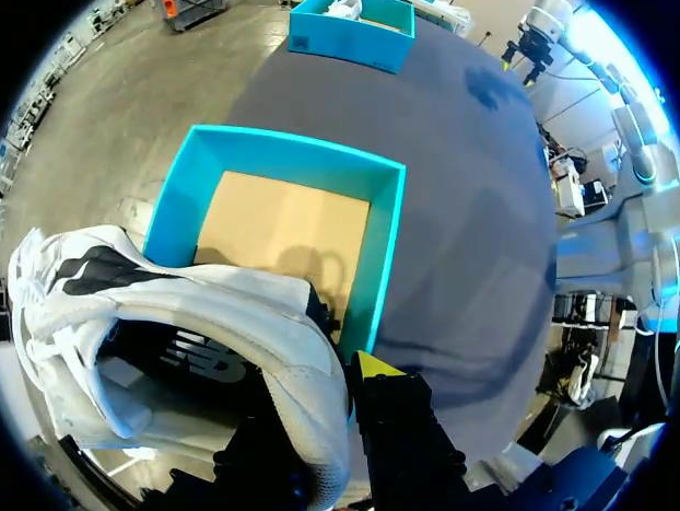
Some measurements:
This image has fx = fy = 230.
Is point (260, 215) in front of point (452, 117), as seen from the camera? (Y/N) Y
please estimate depth for point (476, 414) approx. 396 millimeters
depth of point (426, 105) approx. 471 millimeters
Is point (407, 176) more than 700 millimeters from where the picture was taken? (Y/N) N
How far back from point (355, 166) is point (453, 150) along the optical axis? approx. 167 millimeters
what's the real distance point (476, 414) to point (407, 176) approx. 583 millimeters
